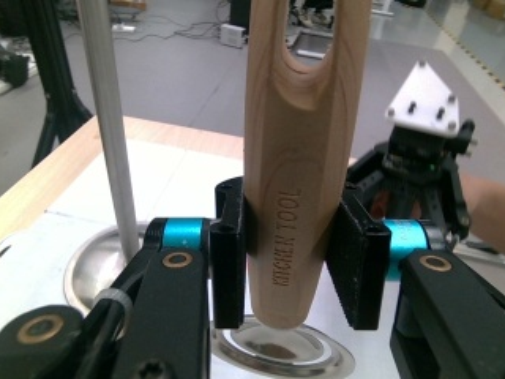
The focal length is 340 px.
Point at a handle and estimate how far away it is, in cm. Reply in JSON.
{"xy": [302, 98], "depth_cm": 7.3}
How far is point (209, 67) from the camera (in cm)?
245.4
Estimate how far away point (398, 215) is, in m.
0.298
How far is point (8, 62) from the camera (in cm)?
184.3
